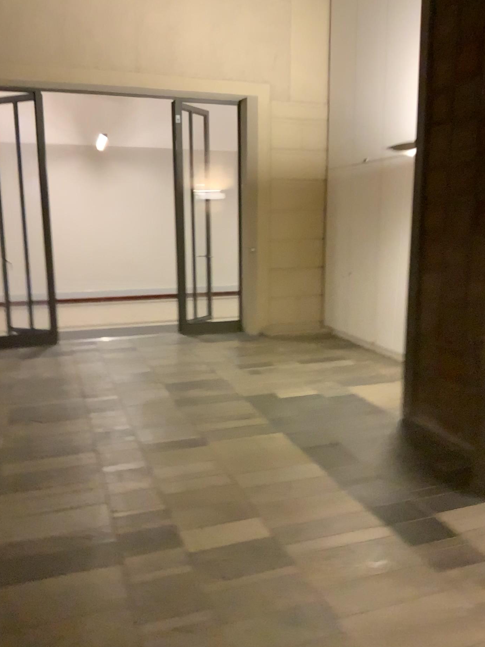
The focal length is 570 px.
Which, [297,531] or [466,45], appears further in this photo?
[466,45]

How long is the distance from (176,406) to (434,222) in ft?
8.19

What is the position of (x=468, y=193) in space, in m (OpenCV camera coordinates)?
(1.47, -0.85, 3.67)

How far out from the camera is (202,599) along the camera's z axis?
2375 mm

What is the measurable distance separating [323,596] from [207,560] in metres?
0.57

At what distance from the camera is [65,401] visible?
16.0ft

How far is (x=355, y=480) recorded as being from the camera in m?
3.43

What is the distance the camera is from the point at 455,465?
3632mm

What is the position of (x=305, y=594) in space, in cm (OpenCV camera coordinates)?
(27, 115, 240)

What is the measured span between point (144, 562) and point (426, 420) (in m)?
2.48

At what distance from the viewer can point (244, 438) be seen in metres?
4.09

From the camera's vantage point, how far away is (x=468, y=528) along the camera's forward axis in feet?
9.55

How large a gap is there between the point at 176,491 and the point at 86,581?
88 cm

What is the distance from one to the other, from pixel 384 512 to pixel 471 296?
1.52m

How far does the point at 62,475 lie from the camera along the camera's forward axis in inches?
138

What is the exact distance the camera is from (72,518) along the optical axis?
3.03 meters

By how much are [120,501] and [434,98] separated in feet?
11.1

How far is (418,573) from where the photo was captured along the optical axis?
2549 mm

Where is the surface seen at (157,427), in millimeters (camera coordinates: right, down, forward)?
(-642, 791, 4286)
